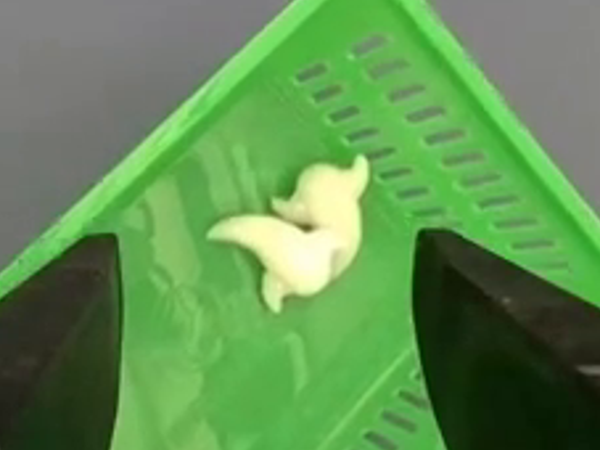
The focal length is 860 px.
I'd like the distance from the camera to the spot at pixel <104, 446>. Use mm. ~95 millimeters
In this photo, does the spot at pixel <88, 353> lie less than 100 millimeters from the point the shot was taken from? yep
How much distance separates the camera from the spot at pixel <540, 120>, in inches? ~10 inches
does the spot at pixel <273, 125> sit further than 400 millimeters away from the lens nope
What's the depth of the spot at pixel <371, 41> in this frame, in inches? ~8 inches
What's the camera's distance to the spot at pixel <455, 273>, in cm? ~10 centimeters
